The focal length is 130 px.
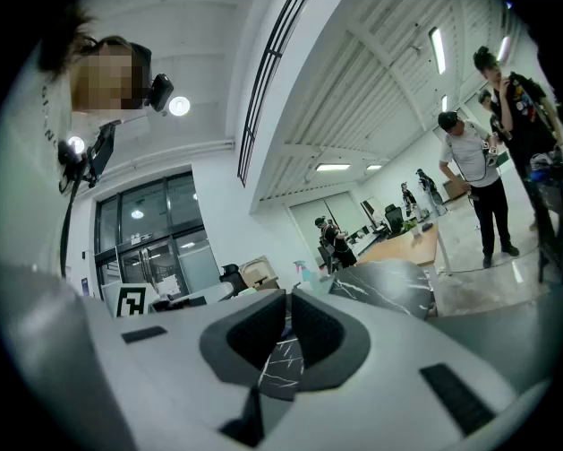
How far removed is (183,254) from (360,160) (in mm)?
5795

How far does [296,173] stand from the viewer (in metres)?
3.246

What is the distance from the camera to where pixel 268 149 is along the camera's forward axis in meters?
1.776

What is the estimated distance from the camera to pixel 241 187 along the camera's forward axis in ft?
12.454

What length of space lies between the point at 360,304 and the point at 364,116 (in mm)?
3329

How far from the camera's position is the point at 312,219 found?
14.860ft

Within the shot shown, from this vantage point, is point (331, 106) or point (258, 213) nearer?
point (331, 106)

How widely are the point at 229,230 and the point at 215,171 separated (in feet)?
6.314

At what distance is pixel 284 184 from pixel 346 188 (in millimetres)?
3422

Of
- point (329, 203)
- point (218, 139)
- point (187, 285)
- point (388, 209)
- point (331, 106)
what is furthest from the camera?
point (329, 203)

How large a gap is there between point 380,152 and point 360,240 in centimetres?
340.7

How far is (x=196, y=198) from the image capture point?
348.0 cm

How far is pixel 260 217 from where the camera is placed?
3.682 meters

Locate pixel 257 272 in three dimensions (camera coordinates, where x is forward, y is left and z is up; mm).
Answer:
(3049, 566, -1090)

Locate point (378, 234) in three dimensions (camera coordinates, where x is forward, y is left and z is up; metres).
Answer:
(4.944, -4.060, -0.393)

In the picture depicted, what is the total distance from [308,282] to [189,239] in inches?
136.14

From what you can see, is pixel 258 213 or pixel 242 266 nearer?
pixel 242 266

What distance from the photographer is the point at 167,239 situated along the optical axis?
2.830 metres

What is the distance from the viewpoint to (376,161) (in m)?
4.112

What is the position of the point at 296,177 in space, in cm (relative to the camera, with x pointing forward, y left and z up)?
(340.1, -39.7, 126.9)

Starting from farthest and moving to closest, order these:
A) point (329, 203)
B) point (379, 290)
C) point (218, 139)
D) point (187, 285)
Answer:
point (329, 203), point (218, 139), point (187, 285), point (379, 290)

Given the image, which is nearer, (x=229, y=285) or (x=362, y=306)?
(x=362, y=306)

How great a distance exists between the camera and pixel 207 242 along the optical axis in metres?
3.210
